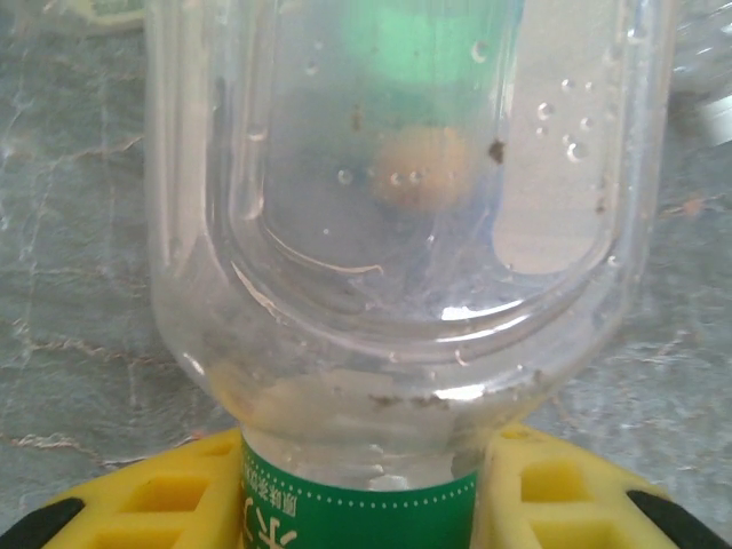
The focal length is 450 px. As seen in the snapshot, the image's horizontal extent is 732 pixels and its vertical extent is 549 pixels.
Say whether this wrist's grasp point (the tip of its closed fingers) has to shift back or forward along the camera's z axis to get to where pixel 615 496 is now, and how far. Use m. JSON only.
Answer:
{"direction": "back", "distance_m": 0.033}

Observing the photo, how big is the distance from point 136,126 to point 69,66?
0.086ft

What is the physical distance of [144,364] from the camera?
136 millimetres

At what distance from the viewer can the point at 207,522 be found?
0.188 feet

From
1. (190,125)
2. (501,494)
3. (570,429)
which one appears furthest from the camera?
(570,429)

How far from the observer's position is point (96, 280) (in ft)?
0.443

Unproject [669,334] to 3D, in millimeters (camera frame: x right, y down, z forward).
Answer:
(155, 29, 223)

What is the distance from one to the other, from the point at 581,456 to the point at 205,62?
0.149 m

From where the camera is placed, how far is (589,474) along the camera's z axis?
0.222ft

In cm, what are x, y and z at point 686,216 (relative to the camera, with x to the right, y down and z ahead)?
(17.7, -3.2, 24.1)

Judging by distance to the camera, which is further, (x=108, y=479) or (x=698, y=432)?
(x=698, y=432)

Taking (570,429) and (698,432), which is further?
(698,432)

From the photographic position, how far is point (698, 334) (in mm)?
230

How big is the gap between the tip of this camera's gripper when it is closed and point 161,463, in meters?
0.040

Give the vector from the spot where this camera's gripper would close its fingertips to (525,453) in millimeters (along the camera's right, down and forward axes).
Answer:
(26, -5, -20)

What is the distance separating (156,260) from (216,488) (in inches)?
3.61

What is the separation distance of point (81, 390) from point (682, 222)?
283mm

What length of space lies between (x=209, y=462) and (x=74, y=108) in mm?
125

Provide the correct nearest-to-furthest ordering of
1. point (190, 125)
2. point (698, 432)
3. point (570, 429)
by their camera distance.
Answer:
point (190, 125)
point (570, 429)
point (698, 432)

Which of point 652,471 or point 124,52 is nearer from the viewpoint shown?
point 124,52

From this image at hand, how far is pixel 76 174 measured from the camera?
0.137 metres

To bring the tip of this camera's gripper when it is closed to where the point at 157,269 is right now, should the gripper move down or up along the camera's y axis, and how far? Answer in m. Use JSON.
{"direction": "up", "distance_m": 0.037}

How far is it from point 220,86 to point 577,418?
19.1cm

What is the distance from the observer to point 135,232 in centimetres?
14.1

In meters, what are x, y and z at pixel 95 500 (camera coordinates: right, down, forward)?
(-0.037, 0.031, 0.062)

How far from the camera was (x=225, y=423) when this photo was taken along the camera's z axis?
0.468ft

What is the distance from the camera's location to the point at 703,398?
8.86 inches
